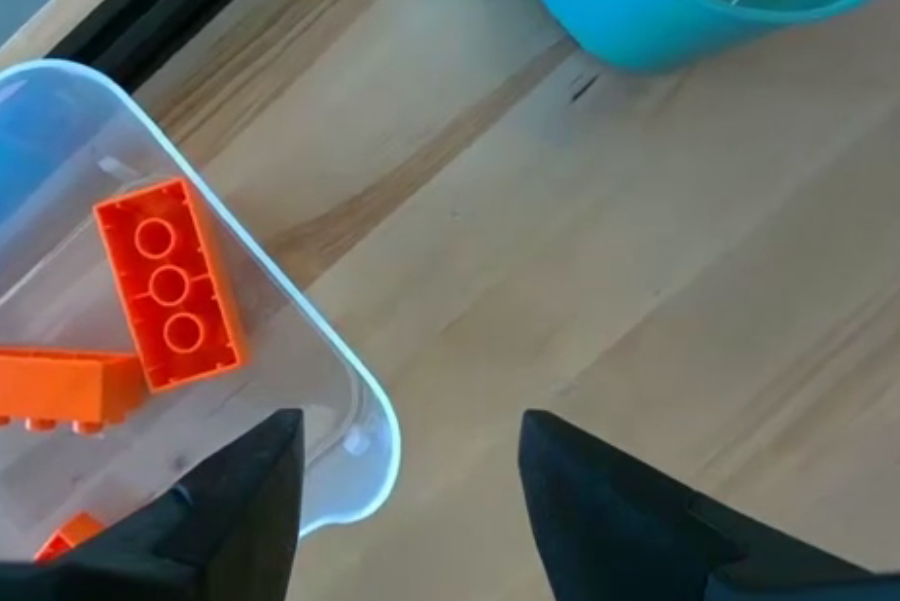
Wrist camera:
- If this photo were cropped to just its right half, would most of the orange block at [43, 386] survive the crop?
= no
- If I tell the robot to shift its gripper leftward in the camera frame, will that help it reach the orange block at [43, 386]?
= yes
